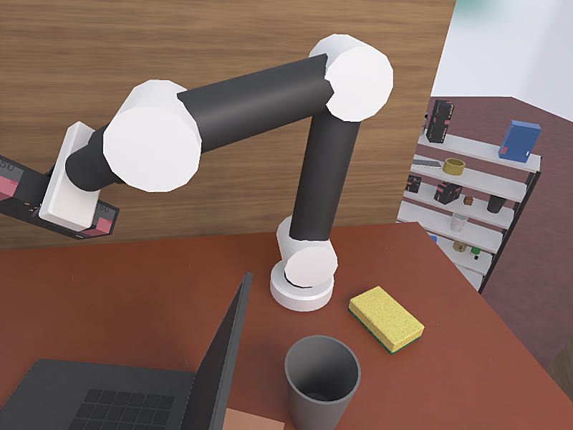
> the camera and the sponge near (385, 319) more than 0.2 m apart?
yes
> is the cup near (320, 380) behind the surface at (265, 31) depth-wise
no
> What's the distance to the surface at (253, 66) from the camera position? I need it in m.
0.701 m
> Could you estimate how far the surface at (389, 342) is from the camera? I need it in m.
0.547 m
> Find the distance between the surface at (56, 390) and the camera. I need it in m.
0.467 m
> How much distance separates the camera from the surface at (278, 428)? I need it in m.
0.453 m
